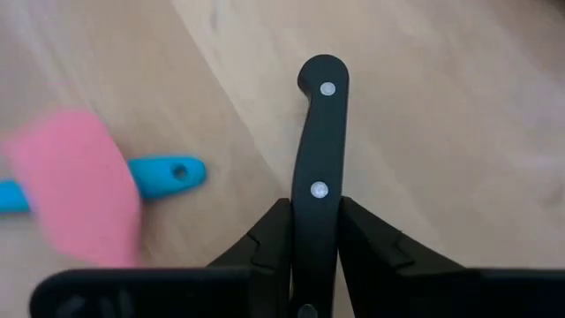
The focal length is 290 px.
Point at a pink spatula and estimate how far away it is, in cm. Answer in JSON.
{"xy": [75, 185], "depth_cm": 11.2}
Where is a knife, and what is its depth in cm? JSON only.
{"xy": [321, 168], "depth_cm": 9.8}
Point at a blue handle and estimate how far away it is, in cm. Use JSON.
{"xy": [168, 173], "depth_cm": 12.2}
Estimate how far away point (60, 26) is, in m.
0.150
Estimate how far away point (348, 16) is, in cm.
15.3
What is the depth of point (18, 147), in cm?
11.5
